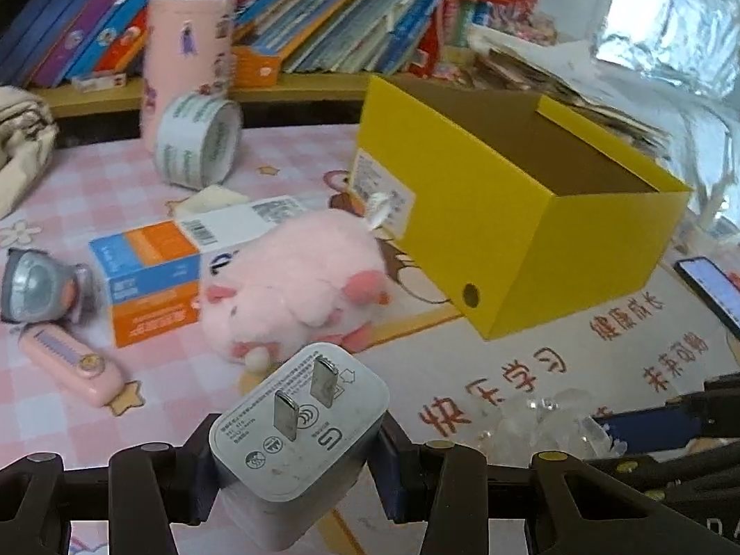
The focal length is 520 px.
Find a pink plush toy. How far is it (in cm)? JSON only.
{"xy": [293, 291], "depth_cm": 26.4}
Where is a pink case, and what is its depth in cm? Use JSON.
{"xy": [71, 368], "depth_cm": 25.8}
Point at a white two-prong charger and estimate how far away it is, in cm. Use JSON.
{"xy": [297, 437], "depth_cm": 11.2}
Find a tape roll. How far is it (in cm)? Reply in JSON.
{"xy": [196, 149], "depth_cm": 39.7}
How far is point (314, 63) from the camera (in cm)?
65.9
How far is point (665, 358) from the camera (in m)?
0.37
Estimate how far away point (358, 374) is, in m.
0.12
